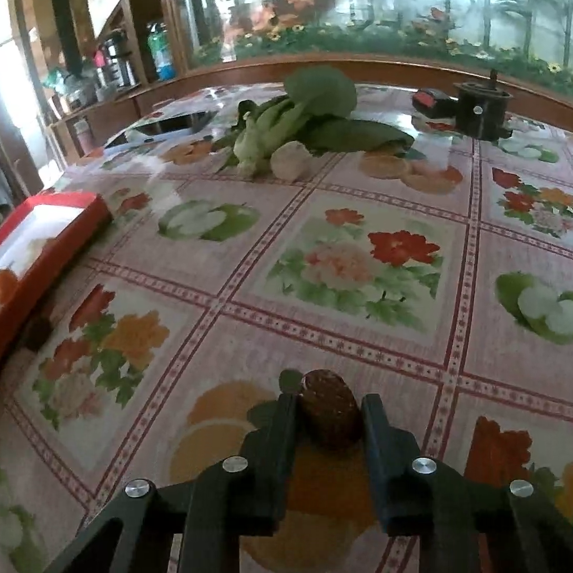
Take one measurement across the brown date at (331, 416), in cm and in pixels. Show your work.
Real span ≈ 3.2 cm
Edge pixels: (319, 368), (341, 451)
Span in the image = √((341 - 319)² + (451 - 368)²) = 86 px
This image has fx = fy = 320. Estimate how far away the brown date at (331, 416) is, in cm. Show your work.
Distance from the camera = focal length × real span / span in the image = 320 × 3.2 / 86 = 11.9 cm
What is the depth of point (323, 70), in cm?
27.9
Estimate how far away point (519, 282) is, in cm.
16.5
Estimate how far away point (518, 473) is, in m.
0.105
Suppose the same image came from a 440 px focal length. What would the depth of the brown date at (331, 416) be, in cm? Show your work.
Distance from the camera = focal length × real span / span in the image = 440 × 3.2 / 86 = 16.4 cm
